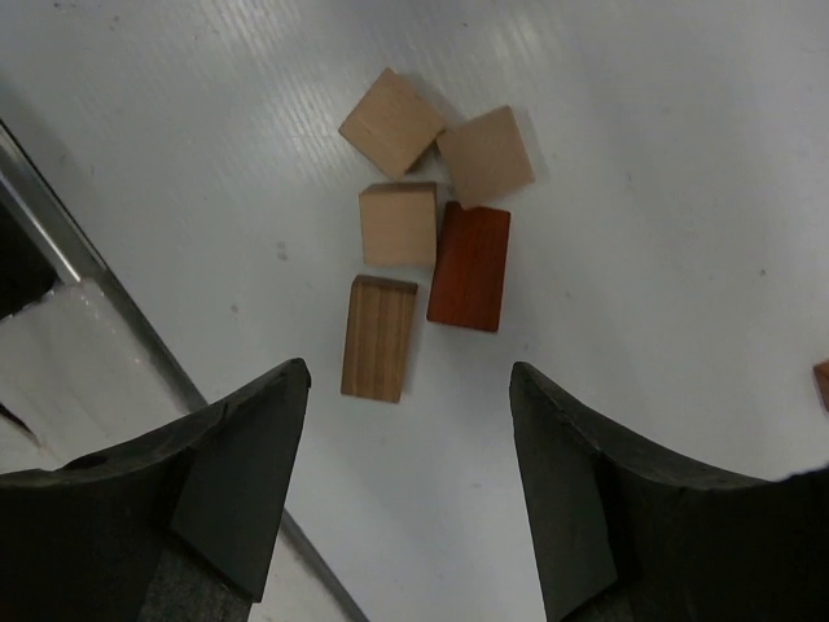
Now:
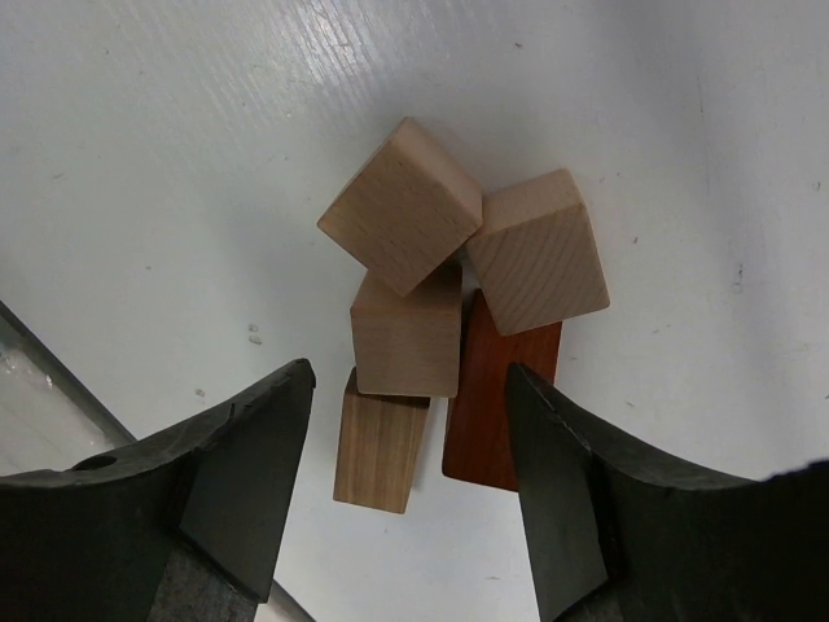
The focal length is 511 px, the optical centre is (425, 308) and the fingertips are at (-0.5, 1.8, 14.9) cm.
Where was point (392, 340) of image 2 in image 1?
[388, 218]
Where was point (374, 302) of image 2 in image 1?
[375, 192]
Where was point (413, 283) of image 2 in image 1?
[403, 169]
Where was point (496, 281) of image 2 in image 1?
[458, 165]
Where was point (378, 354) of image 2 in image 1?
[379, 232]
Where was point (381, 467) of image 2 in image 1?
[379, 355]
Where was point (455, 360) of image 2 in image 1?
[433, 232]
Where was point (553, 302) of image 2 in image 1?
[497, 179]
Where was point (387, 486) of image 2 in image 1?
[385, 375]
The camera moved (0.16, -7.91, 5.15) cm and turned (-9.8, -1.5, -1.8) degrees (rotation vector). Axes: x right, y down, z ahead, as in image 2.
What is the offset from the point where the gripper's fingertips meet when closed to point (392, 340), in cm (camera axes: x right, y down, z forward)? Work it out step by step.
Match in image 1: (388, 218)
Lens distortion: small
Corrected for the turn = (388, 218) rotated by (9.8, 1.5, 1.8) degrees = (404, 123)
Shift in y = 123 − 340 = -217 px
Pixels from centre = 123 − 308 = -185 px
Depth = (focal length × move down − pixels from centre × move ahead) / shift = (511 × (-7.91) − (-185) × 5.15) / (-217) = (-4042.01 − (-952.75)) / (-217) = -3089.26 / (-217) = 14.2 cm
Right of the camera = (x − centre x) × depth / focal length = (392 − 425) × 14.2 / 511 = -0.9 cm
Down from the camera = (y − centre y) × depth / focal length = (340 − 308) × 14.2 / 511 = 0.9 cm
Offset = (right, down, depth) − fingertips = (-0.9, 0.9, 14.2) − (-0.5, 1.8, 14.9) = (-0.4, -0.9, -0.7) cm
Would the fingertips close on that exact spot? maybe
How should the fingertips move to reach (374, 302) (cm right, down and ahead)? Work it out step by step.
Match in image 1: (375, 192)
Lens distortion: small
Corrected for the turn = (375, 192) rotated by (9.8, 1.5, 1.8) degrees = (391, 94)
Shift in y = 94 − 302 = -208 px
Pixels from centre = 94 − 308 = -214 px
Depth = (focal length × move down − pixels from centre × move ahead) / shift = (511 × (-7.91) − (-214) × 5.15) / (-208) = (-4042.01 − (-1102.1)) / (-208) = -2939.91 / (-208) = 14.1 cm
Right of the camera = (x − centre x) × depth / focal length = (374 − 425) × 14.1 / 511 = -1.4 cm
Down from the camera = (y − centre y) × depth / focal length = (302 − 308) × 14.1 / 511 = -0.2 cm
Offset = (right, down, depth) − fingertips = (-1.4, -0.2, 14.1) − (-0.5, 1.8, 14.9) = (-0.9, -2.0, -0.8) cm
Would the fingertips close on that exact spot? no
